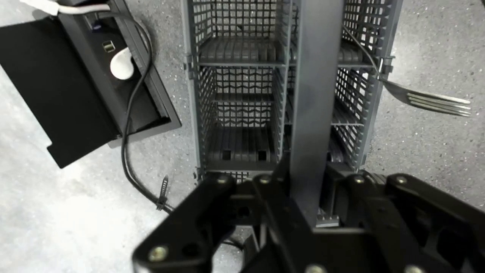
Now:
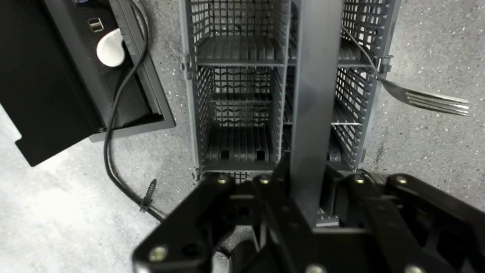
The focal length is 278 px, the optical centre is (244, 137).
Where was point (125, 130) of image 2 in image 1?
[138, 134]
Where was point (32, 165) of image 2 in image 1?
[61, 167]
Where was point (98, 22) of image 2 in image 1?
[110, 44]
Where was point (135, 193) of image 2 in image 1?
[151, 193]
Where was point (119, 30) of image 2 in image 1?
[127, 48]
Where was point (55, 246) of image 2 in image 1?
[84, 251]
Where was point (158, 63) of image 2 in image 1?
[162, 71]
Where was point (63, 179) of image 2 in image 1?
[88, 185]
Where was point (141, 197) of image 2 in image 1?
[157, 196]
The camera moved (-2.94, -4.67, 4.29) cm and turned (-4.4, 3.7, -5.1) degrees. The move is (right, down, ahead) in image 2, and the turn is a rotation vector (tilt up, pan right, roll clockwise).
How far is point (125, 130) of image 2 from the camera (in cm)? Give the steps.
In image 1: (138, 134)
Lens distortion: small
Corrected for the turn = (138, 134) rotated by (4.4, -3.7, 5.1) degrees = (118, 102)
Shift in y = 102 − 130 = -28 px
Pixels from centre = 102 − 137 = -35 px
Depth = (focal length × move down − pixels from centre × move ahead) / shift = (278 × (-4.67) − (-35) × 4.29) / (-28) = (-1298.26 − (-150.15)) / (-28) = -1148.11 / (-28) = 41.0 cm
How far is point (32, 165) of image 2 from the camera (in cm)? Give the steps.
In image 1: (61, 167)
Lens distortion: small
Corrected for the turn = (61, 167) rotated by (4.4, -3.7, 5.1) degrees = (34, 129)
Shift in y = 129 − 165 = -36 px
Pixels from centre = 129 − 137 = -8 px
Depth = (focal length × move down − pixels from centre × move ahead) / shift = (278 × (-4.67) − (-8) × 4.29) / (-36) = (-1298.26 − (-34.32)) / (-36) = -1263.94 / (-36) = 35.1 cm
